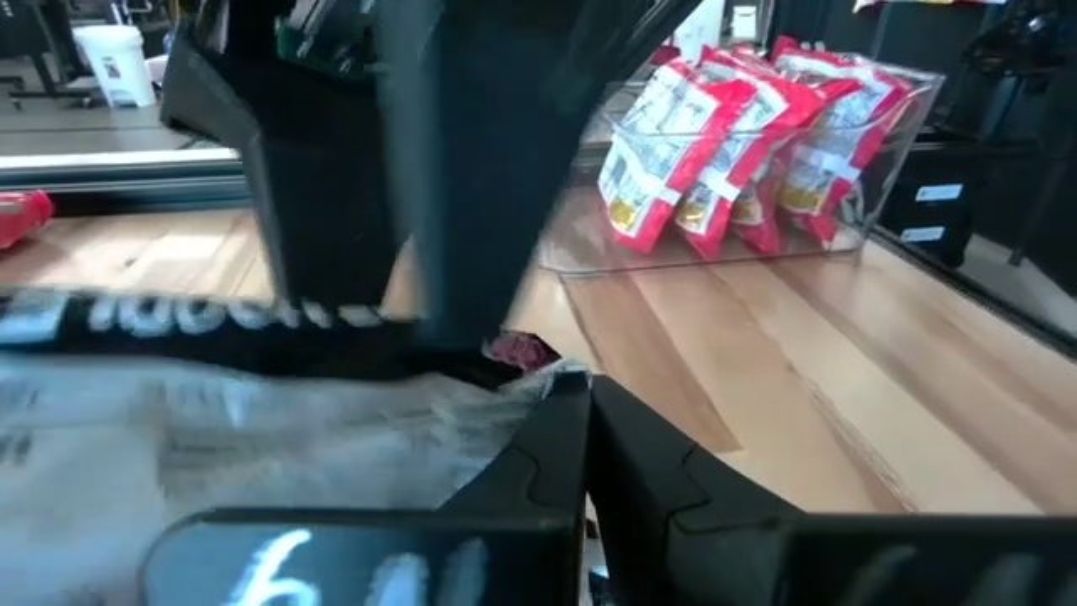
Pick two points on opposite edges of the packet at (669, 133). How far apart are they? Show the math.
Physical size ≈ 9.7 cm
Edges: (611, 222), (706, 79)
Size in the image = √((706 - 611)² + (222 - 79)²) = 172 px
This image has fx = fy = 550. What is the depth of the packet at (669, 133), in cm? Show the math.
Distance from the camera = focal length × physical size / size in the image = 550 × 9.7 / 172 = 31.0 cm
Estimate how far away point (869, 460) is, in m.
0.205
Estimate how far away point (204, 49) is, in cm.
11.6
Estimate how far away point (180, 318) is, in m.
0.085
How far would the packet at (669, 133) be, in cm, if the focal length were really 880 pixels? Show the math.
Distance from the camera = focal length × physical size / size in the image = 880 × 9.7 / 172 = 49.6 cm
